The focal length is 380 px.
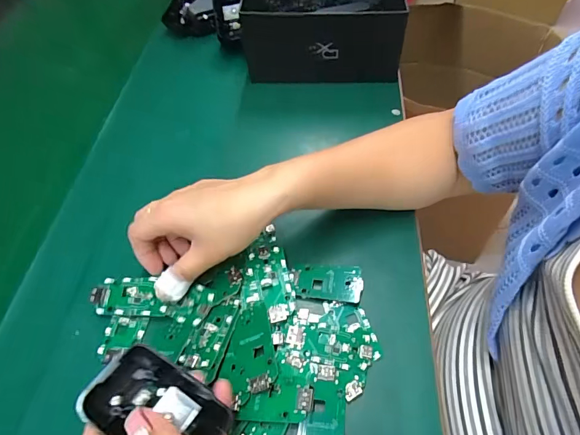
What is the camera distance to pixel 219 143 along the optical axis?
0.470 meters

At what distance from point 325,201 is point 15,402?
277 millimetres

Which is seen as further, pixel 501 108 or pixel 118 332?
pixel 118 332

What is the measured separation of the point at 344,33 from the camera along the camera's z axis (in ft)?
1.717

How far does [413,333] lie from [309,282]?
0.321 ft

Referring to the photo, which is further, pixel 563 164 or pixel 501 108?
pixel 501 108

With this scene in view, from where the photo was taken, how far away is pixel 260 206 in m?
0.282

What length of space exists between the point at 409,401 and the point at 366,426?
4.0cm

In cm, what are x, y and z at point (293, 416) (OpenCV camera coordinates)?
(0.3, 13.2, 25.4)

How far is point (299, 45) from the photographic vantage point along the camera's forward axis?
0.548 meters

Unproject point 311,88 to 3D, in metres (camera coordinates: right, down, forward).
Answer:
(0.028, -0.163, 0.482)

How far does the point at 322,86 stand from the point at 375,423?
0.374 m

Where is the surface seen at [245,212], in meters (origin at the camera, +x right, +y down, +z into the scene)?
(-0.032, -0.003, 0.281)

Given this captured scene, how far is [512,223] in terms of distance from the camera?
0.288 meters

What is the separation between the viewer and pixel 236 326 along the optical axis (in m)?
0.298

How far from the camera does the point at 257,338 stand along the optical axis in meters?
0.287

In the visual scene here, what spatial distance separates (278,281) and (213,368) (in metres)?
0.080

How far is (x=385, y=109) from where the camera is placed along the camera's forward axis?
1.536 feet

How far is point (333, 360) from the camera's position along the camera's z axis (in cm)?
28.2

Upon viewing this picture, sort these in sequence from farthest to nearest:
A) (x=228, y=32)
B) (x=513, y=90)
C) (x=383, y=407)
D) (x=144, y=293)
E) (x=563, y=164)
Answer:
1. (x=228, y=32)
2. (x=144, y=293)
3. (x=383, y=407)
4. (x=513, y=90)
5. (x=563, y=164)

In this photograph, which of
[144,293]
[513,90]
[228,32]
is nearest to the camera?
[513,90]

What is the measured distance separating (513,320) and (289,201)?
0.181m

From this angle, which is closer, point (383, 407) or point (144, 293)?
point (383, 407)
